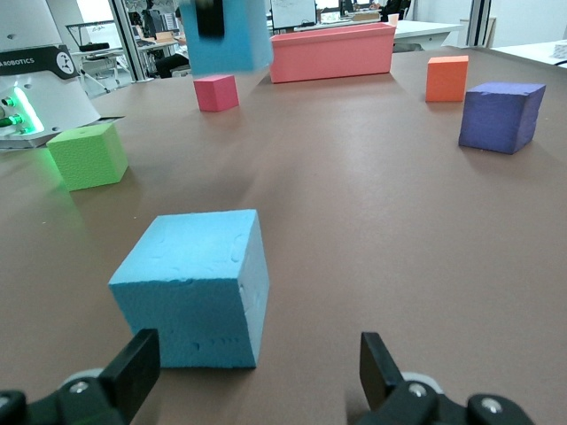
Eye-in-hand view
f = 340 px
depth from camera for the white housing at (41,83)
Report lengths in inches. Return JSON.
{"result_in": 24.0}

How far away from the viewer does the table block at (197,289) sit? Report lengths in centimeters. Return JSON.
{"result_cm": 15.0}

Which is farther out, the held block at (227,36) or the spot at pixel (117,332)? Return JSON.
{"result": "held block at (227,36)"}

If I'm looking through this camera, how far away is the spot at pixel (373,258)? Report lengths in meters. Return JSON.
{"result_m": 0.243}

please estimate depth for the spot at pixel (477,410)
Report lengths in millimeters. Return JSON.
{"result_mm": 93}

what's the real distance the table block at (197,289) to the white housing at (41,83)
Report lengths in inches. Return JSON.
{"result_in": 26.2}

